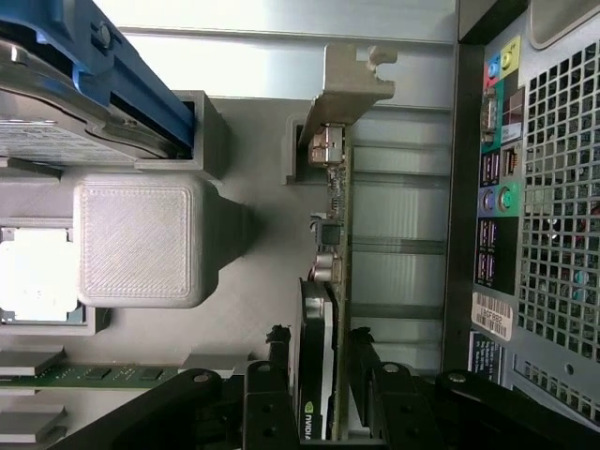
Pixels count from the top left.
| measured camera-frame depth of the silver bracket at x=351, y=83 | 9.6 centimeters |
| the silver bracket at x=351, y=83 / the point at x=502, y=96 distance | 12.9 centimeters |
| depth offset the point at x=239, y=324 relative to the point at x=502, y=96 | 3.6 centimeters |
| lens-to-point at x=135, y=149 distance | 15.4 centimeters |
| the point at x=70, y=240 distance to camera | 20.4 centimeters |
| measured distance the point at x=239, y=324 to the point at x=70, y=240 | 10.6 centimeters |
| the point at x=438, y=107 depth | 22.1 centimeters |
